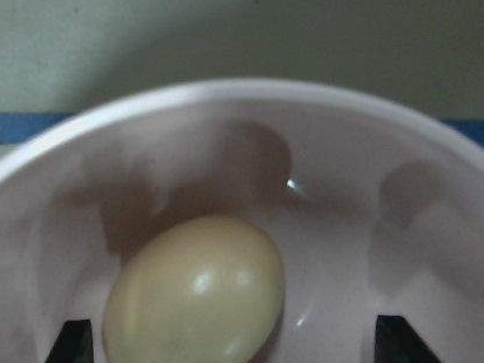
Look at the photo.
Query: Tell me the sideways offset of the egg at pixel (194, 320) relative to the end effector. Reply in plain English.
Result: The lateral offset of the egg at pixel (194, 320) from the gripper fingertips is 1 cm left.
